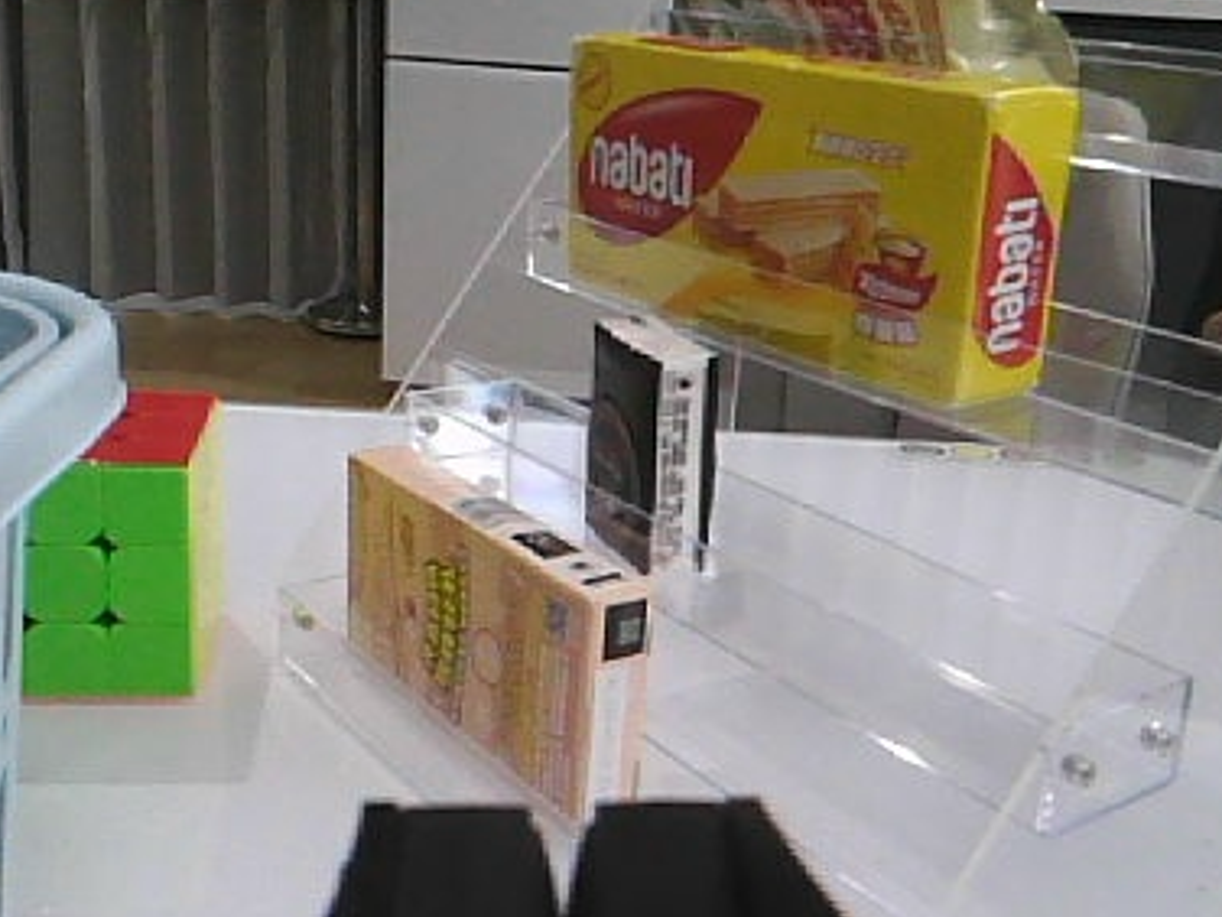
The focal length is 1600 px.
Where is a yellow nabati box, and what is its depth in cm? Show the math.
Location: (849, 216)
Endpoints: (795, 355), (830, 61)
Span in pixels = √((830 − 795)² + (355 − 61)²) = 296 px
Physical span ≈ 9.1 cm
Distance = focal length × physical span / span in pixels = 1600 × 9.1 / 296 = 49.2 cm
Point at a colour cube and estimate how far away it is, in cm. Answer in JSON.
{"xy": [128, 557], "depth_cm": 56.1}
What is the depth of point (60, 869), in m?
0.481
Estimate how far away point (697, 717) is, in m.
0.566
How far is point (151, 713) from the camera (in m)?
0.573
